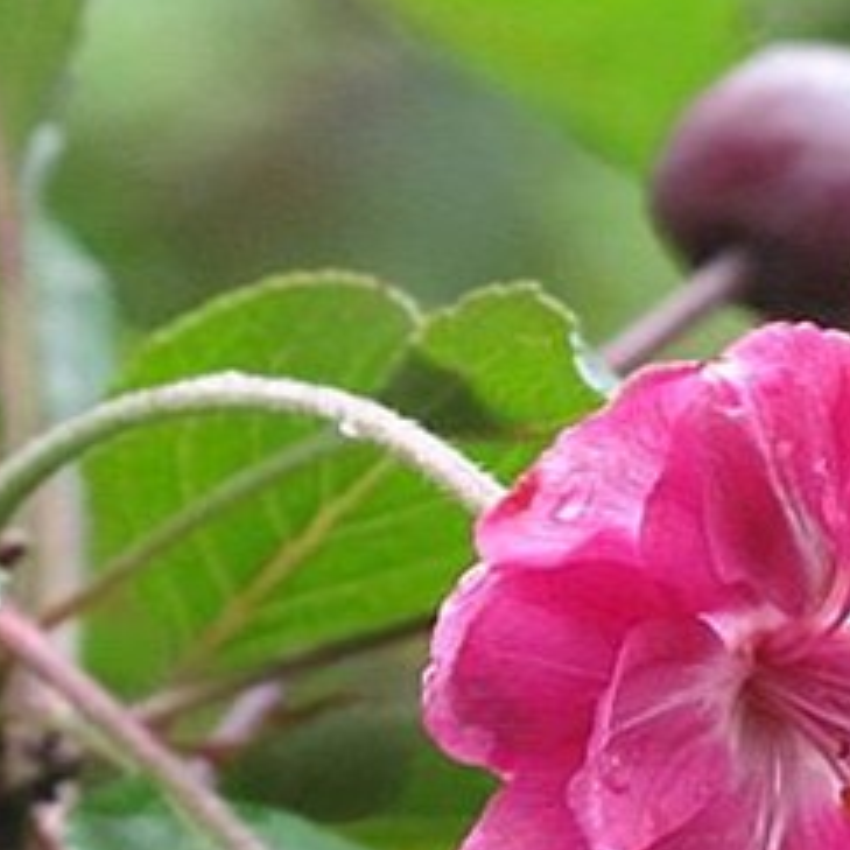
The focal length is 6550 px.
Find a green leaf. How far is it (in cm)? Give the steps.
Location: (306, 487)
Opposite edges: (99, 624), (554, 306)
Span in the image = √((554 − 99)² + (624 − 306)²) = 555 px
True span ≈ 2.7 cm
Depth = focal length × true span / span in the image = 6550 × 2.7 / 555 = 31.9 cm
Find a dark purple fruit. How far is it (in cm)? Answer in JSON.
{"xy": [823, 176], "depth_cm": 35.1}
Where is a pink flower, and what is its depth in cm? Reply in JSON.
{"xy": [837, 704], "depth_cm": 29.1}
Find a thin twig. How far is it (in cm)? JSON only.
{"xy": [187, 404], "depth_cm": 28.7}
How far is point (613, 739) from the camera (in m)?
0.28
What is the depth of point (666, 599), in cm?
28.1
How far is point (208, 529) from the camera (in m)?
0.33
